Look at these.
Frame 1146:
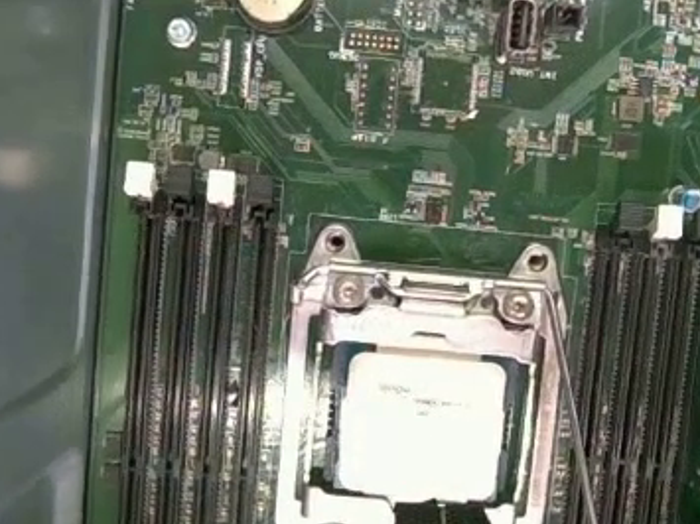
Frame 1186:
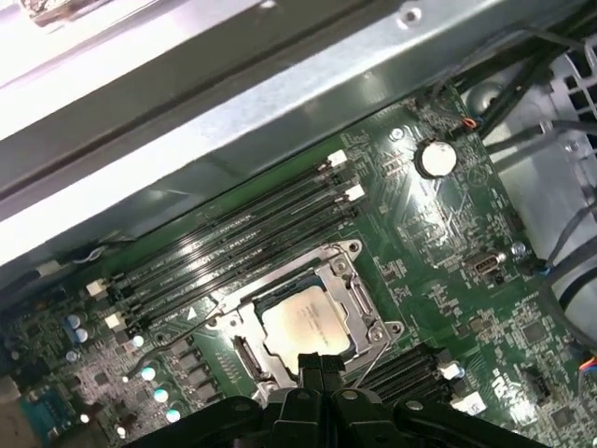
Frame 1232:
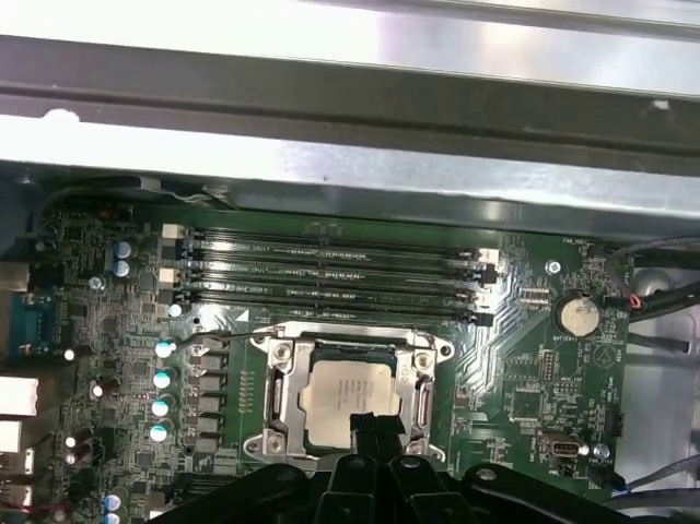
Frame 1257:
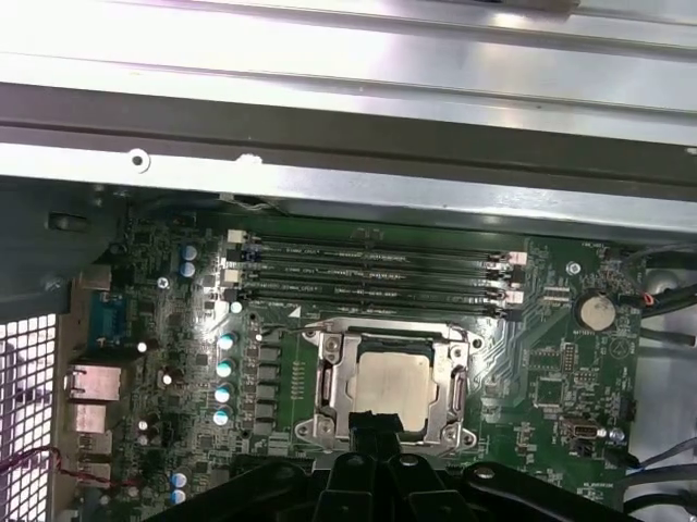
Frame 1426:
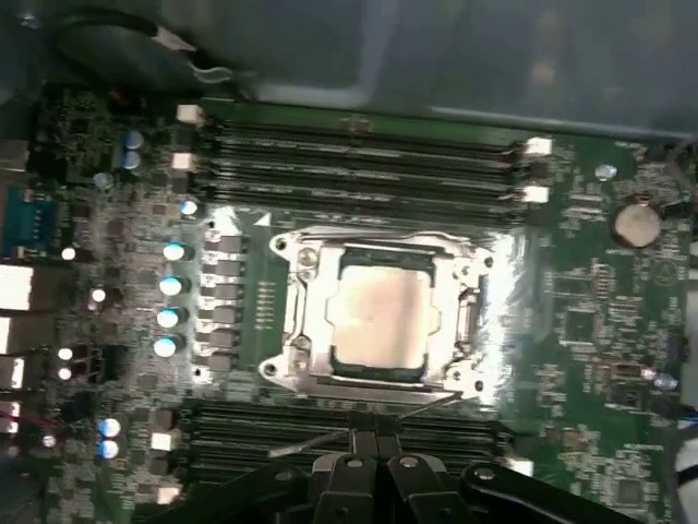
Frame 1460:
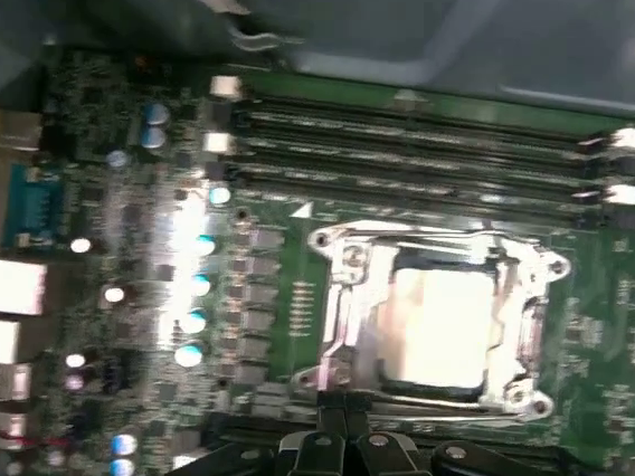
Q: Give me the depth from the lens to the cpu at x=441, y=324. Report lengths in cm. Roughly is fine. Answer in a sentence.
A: It's 17cm away.
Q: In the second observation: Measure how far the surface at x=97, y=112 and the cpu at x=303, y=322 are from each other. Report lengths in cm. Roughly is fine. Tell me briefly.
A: 17cm or so.
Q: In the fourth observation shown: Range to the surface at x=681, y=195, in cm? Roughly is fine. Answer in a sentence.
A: I'd estimate 9cm.
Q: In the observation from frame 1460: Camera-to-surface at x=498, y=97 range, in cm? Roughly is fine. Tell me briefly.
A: Depth: 18cm.
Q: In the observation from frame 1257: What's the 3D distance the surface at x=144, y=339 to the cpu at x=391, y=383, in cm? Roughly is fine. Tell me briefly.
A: Approximately 14cm.
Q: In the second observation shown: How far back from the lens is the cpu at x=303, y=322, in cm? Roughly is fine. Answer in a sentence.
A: That's 21cm.
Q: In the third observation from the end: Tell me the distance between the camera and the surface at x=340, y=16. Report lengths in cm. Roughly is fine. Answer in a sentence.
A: It's 26cm away.
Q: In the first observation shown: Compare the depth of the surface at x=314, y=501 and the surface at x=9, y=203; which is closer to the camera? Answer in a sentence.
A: Pretty sure it's the surface at x=9, y=203.
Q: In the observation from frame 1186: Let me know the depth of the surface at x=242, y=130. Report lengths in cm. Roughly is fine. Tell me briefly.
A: Depth: 7cm.
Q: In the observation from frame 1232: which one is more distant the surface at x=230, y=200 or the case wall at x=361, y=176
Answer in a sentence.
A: The surface at x=230, y=200 is more distant.
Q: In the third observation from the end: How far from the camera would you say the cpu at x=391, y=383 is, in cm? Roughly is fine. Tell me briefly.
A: About 24cm from the camera.
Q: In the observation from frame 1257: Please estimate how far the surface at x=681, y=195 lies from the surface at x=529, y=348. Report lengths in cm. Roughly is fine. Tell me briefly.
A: About 17cm.
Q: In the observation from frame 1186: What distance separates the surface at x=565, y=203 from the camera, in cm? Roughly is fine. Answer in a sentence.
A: The camera is 24cm from the surface at x=565, y=203.
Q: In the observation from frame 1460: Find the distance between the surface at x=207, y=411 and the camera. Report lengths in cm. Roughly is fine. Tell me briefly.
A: 17cm, roughly.
